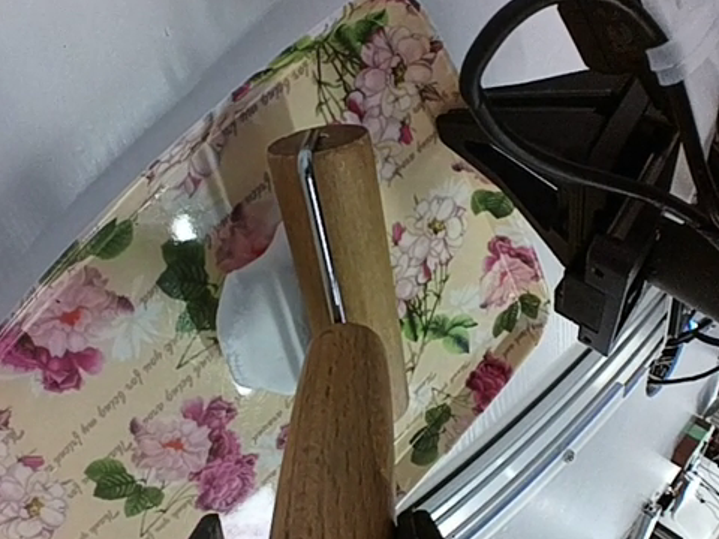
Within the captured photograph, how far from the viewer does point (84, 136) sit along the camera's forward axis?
0.136 metres

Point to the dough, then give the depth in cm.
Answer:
[252, 336], 16.1 cm

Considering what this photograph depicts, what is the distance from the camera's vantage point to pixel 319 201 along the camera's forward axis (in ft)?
0.451

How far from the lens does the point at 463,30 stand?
0.676 feet

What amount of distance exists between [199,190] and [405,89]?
9.1cm

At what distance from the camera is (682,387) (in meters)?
0.565

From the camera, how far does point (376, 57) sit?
7.20 inches

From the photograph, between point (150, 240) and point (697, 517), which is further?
point (697, 517)

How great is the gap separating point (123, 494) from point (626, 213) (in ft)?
0.673

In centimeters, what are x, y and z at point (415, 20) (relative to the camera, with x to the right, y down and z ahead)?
(2.2, -9.3, 17.6)

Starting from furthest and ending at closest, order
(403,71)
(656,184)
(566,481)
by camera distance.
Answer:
1. (566,481)
2. (403,71)
3. (656,184)

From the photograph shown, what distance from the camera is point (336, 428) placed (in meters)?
0.102

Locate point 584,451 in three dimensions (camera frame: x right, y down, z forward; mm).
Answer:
(206, 162, 413)

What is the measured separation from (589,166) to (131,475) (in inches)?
7.64

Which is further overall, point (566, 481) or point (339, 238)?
point (566, 481)

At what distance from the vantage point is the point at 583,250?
15.2 centimetres

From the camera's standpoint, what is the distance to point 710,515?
2282 mm

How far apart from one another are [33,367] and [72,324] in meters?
0.021
